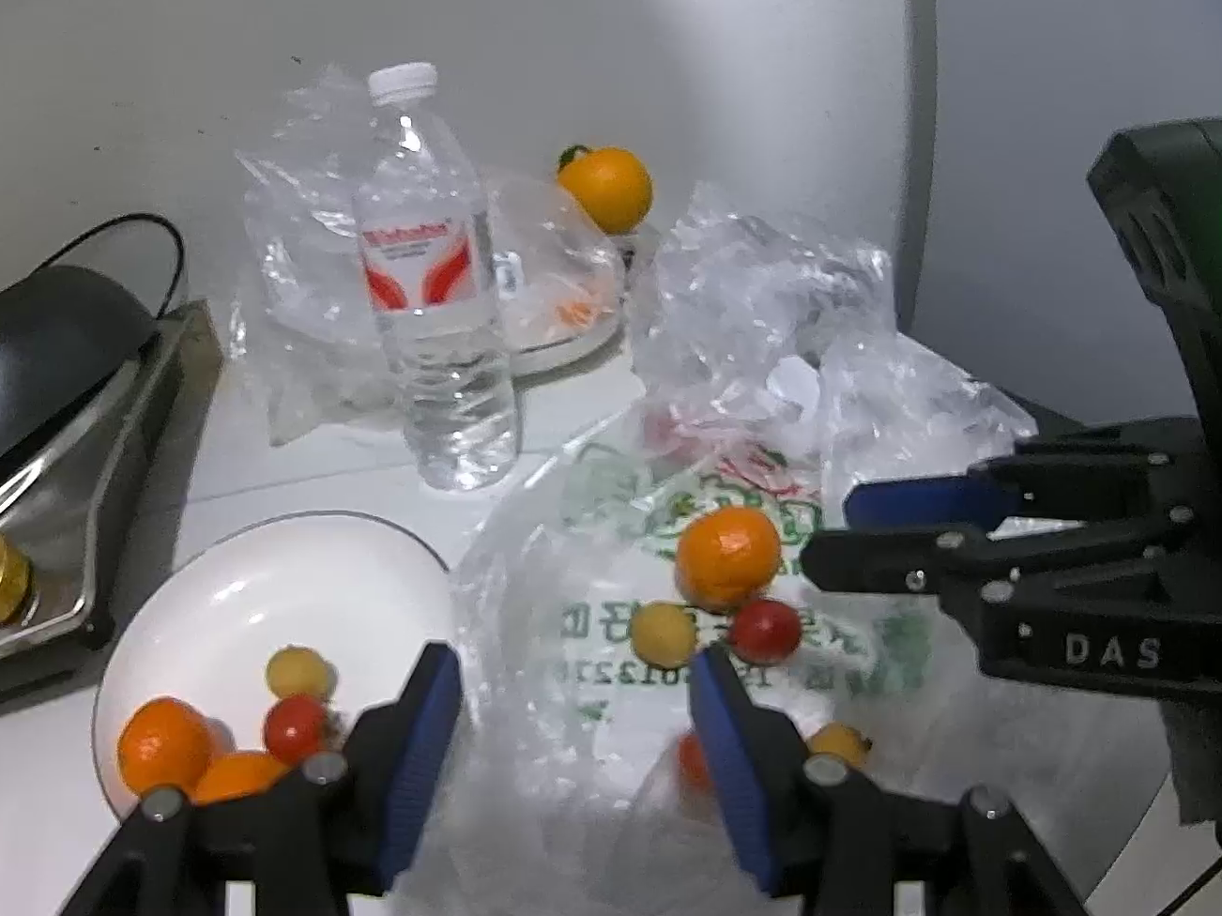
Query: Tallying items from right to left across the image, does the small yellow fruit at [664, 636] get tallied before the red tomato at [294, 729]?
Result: Yes
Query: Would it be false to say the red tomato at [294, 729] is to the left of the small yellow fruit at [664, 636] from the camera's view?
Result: No
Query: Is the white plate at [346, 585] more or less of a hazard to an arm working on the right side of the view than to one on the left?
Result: Less
